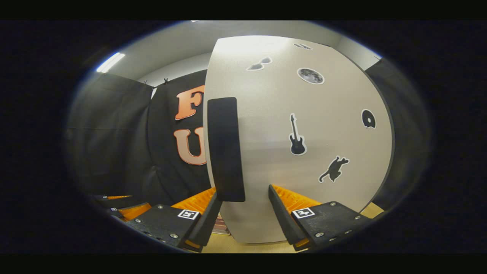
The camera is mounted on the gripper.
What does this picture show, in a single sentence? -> A robotic gripper with orange and black fingers is in front of a pale, door-like panel covered with a few dark stickers, with large letters on black cloth behind it.
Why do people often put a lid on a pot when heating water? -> The lid traps heat and steam, so the water boils sooner.
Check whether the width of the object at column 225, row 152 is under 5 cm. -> yes
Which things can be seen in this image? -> A pale panel, dark stickers including a guitar, a dark vertical strip, large letters, black cloth, a ceiling light and two gripper fingers.
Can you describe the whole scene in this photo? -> A wide, round-edged camera view looks past two dark gripper fingers with orange parts toward a pale upright panel decorated with stickers. A dark vertical strip runs along the panel's left side. Behind it, large orange-pink letters hang on a black backdrop, with a pale ceiling and a bright light above.
